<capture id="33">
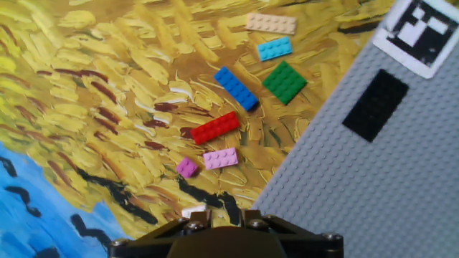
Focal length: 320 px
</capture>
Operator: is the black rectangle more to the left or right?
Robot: right
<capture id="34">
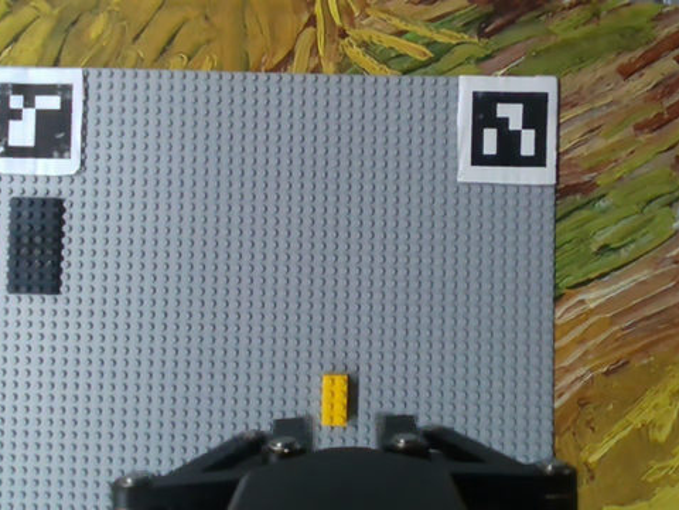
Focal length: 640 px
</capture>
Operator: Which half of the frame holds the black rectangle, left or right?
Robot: left
